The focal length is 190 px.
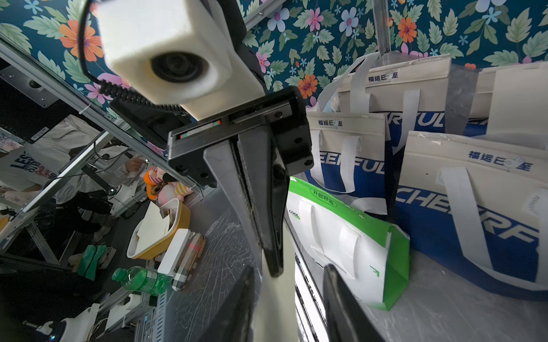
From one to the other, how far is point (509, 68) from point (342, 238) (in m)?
0.295

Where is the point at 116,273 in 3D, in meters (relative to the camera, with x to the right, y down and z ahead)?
(-0.498, 0.299, 0.572)

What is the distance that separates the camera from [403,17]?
0.702m

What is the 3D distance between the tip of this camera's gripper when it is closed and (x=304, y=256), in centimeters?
44.5

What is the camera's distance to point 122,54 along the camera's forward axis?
0.201 feet

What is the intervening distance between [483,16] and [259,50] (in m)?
0.637

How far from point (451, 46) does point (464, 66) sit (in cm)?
7.4

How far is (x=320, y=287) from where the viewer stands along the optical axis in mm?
77

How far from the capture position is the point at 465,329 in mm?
313

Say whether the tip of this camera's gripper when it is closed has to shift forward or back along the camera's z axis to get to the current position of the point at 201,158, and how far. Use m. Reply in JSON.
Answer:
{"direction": "forward", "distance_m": 0.038}

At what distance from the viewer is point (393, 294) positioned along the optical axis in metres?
0.337

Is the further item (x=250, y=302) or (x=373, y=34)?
(x=373, y=34)

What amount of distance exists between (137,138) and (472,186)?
87.5 centimetres

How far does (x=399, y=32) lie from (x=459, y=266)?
2.609 ft

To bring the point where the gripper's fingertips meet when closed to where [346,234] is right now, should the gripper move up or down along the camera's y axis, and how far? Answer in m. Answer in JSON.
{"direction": "down", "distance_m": 0.037}

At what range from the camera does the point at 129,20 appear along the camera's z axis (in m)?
0.060

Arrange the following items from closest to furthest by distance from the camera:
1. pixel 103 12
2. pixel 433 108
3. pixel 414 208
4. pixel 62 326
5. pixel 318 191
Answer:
pixel 103 12 → pixel 318 191 → pixel 414 208 → pixel 433 108 → pixel 62 326

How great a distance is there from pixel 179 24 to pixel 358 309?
0.102m

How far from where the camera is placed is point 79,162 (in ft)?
2.352

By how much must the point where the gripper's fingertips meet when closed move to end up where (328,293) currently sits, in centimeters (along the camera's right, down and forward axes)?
(1.7, -0.5, -2.2)

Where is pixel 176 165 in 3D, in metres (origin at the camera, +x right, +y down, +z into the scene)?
(-0.074, -0.001, 0.132)

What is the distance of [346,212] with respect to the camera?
255 millimetres

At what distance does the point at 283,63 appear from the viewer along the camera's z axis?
2.368 feet

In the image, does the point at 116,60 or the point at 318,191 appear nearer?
the point at 116,60

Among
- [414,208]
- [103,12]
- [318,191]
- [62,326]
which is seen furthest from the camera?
[62,326]

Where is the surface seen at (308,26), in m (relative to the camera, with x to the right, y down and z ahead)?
(0.092, -0.469, 0.684)
